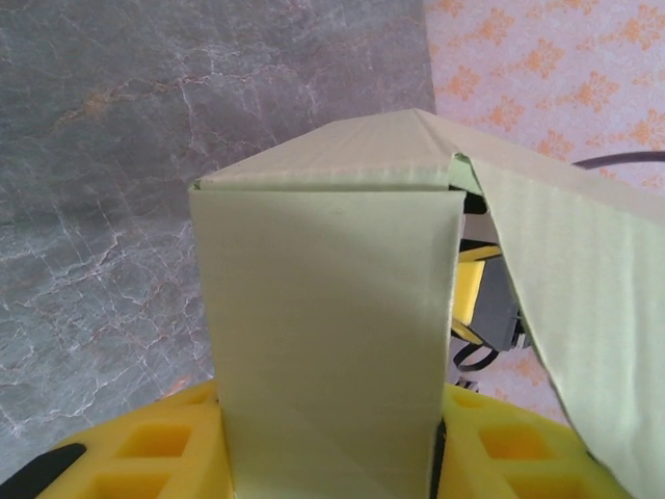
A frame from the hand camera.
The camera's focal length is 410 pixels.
Question: delta depth the wall located at <540, 62> vs the paper box located at <322, 344>, in inches?
Answer: 22.1 inches

Question: Can you measure the point at <185, 378> to the wall located at <540, 62>, in inches?
Answer: 26.4 inches

Question: Say the depth of the point at <353, 467>. [inches]
Answer: 2.9 inches

